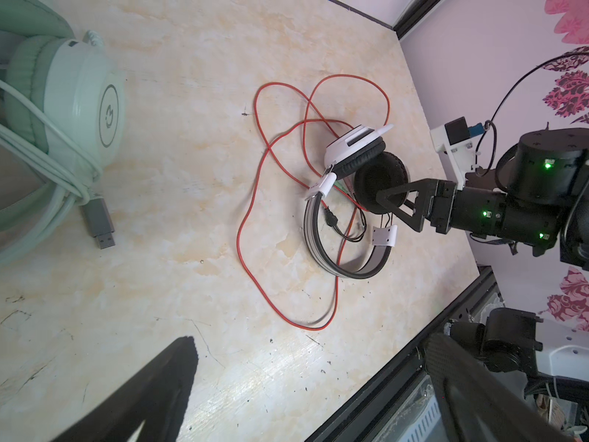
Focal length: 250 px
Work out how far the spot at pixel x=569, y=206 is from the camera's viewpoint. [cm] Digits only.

24

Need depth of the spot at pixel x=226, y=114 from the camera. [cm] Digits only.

35

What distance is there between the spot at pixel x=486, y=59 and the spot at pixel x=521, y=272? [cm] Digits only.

53

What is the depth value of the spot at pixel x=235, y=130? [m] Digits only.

0.35

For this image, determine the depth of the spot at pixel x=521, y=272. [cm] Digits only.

63

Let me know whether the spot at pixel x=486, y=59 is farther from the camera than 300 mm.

yep

